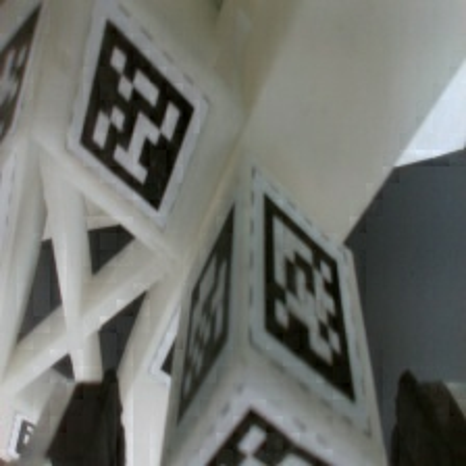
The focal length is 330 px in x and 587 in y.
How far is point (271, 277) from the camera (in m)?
0.06
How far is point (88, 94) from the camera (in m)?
0.07
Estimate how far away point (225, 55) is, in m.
0.08
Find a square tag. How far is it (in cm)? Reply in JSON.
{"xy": [138, 119], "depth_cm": 7.5}
